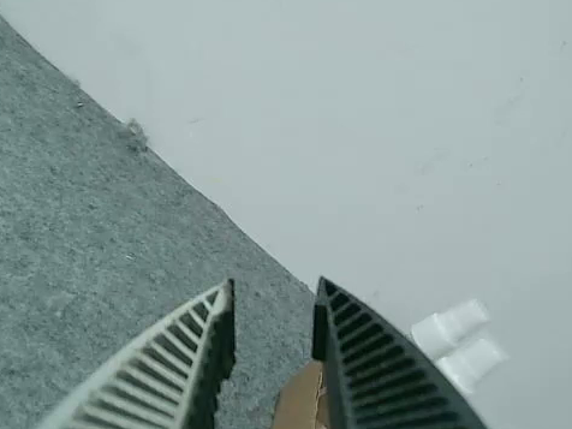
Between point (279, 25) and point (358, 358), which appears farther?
point (279, 25)

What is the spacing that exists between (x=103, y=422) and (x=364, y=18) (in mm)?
386

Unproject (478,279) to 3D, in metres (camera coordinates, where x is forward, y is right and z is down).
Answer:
(0.479, 0.169, 0.057)

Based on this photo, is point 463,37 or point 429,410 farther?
point 463,37

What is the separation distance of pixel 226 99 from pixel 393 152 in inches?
5.77

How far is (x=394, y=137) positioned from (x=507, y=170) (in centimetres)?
9.3

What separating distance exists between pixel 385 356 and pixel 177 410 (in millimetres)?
37

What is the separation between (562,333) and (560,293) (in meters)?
0.04

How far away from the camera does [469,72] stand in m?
0.42

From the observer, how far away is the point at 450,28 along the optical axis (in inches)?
16.08

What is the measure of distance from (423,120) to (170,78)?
213 millimetres

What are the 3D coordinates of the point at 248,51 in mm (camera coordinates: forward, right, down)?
(444, -31, -132)

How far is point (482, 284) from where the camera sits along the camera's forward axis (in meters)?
0.48

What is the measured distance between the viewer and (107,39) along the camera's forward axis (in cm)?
45.4

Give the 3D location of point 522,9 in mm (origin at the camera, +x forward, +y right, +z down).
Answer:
(395, 170, -148)

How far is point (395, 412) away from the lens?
85mm

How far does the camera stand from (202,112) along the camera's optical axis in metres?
0.47

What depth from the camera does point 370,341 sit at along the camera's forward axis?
0.332ft

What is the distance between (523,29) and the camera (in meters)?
0.40

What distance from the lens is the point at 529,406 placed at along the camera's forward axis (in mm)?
524

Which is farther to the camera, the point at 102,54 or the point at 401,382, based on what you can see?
the point at 102,54
